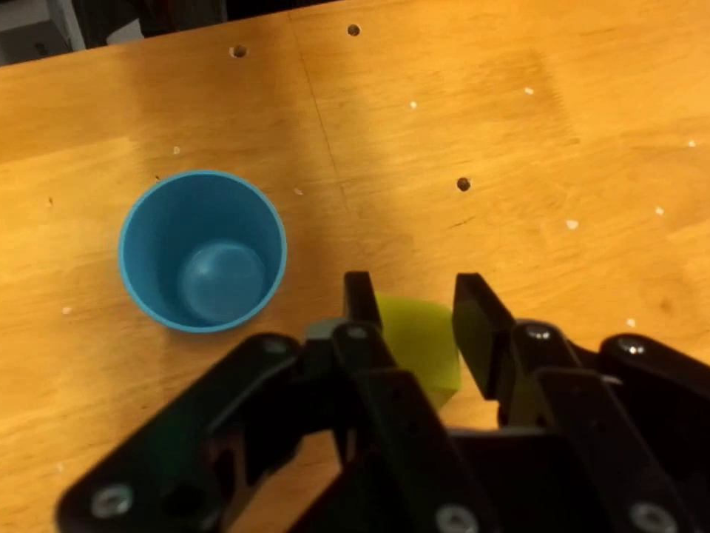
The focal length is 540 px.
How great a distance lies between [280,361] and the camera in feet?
0.367

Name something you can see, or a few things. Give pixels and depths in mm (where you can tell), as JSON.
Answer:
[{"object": "cup", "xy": [163, 223], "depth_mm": 292}, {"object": "block", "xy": [416, 341]}]

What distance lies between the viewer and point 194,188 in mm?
274

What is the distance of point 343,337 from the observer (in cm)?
12.4

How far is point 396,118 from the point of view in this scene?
15.17 inches

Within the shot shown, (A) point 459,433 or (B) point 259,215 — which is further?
(B) point 259,215

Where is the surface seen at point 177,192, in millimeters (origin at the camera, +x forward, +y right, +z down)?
(273, -91, -38)

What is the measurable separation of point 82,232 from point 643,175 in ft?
1.263

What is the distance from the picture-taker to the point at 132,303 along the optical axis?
333 mm

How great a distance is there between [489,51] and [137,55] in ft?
0.835

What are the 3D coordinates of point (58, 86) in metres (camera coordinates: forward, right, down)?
(0.363, -0.204, -0.124)

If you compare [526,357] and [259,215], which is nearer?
[526,357]

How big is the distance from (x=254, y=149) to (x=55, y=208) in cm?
13.6

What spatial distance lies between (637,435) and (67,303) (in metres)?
0.327

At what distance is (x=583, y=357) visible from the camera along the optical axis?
13.1cm

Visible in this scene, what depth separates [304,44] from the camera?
0.392 metres

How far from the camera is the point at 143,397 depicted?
0.320m

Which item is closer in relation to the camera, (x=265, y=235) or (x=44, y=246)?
(x=265, y=235)
